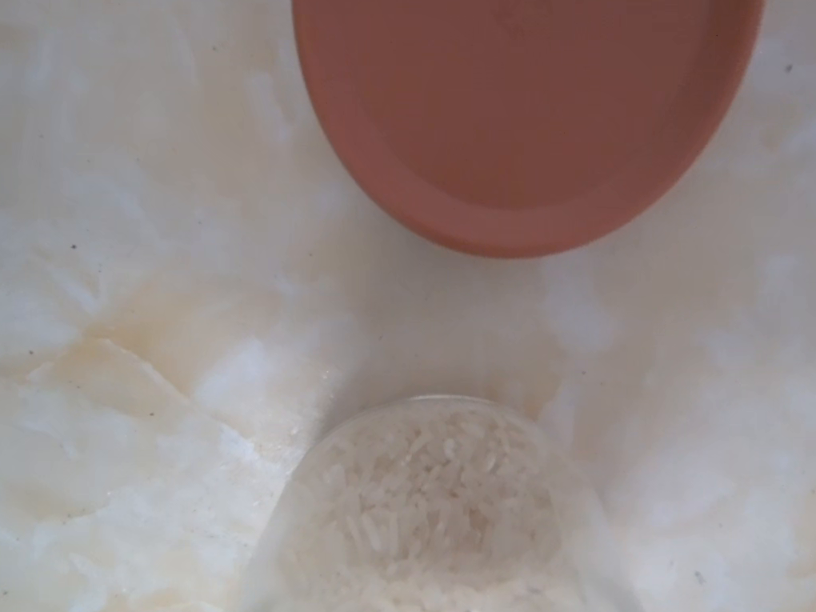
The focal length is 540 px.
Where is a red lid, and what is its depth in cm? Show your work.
Pixel: (524, 54)
Edges: (307, 84), (738, 84)
Size in the image = 738 - 307 = 431 px
True size ~ 7.6 cm
Distance from the camera = focal length * true size / size in the image = 540 * 7.6 / 431 = 9.5 cm
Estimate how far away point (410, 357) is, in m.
0.134
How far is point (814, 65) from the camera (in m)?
0.106
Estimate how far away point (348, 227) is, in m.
0.124
